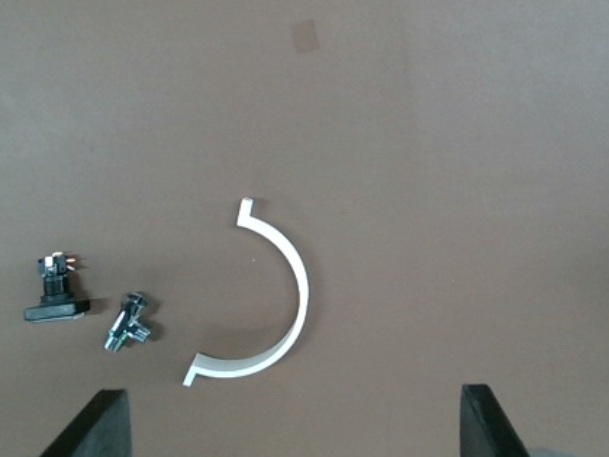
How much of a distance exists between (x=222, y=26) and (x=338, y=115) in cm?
13.8

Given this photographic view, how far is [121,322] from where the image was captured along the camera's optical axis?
566 mm

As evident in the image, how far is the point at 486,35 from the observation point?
0.52 metres

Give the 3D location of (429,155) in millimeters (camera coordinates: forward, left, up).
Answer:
(540, -123, 71)

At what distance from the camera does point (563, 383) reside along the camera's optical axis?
574mm

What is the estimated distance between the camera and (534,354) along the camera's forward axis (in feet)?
1.87

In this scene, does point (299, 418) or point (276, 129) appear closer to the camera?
point (276, 129)

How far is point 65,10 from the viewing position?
1.736 ft

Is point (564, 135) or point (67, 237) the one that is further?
point (67, 237)

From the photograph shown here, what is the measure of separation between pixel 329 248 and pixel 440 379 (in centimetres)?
17.6

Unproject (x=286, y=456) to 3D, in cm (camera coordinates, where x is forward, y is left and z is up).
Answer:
(59.9, 1.8, -23.4)

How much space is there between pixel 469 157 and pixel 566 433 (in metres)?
0.31

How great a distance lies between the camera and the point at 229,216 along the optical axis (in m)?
0.56

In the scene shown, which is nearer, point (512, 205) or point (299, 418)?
point (512, 205)

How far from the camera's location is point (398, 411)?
0.59 m

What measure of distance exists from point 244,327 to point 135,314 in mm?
106

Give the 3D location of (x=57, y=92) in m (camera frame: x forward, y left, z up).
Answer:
(0.543, 0.237, 0.132)

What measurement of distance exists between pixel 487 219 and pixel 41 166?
0.44 m

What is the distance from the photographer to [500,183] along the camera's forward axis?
1.777ft

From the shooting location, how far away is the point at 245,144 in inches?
21.43

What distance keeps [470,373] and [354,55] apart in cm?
33.9
